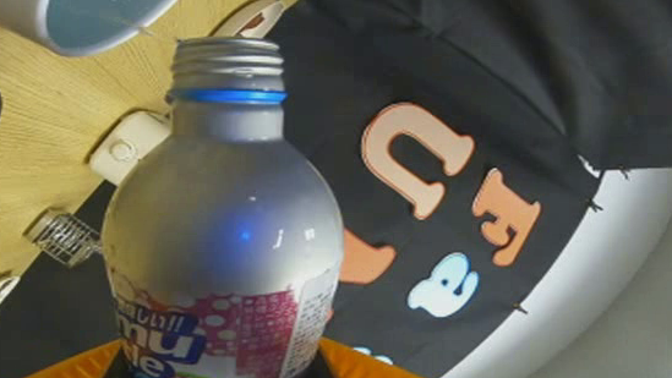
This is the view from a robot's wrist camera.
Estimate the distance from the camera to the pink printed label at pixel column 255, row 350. approx. 0.095 metres
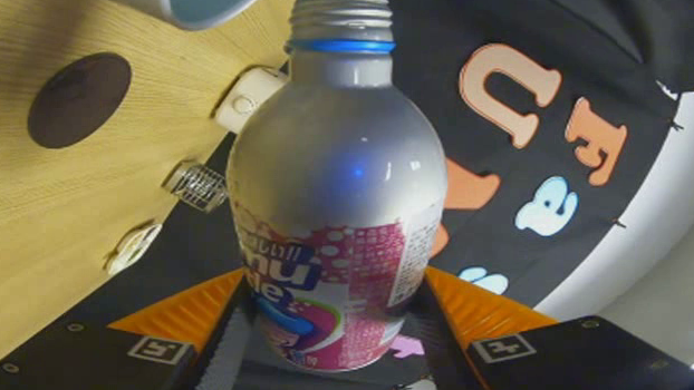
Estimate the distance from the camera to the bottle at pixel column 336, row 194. approx. 0.089 metres
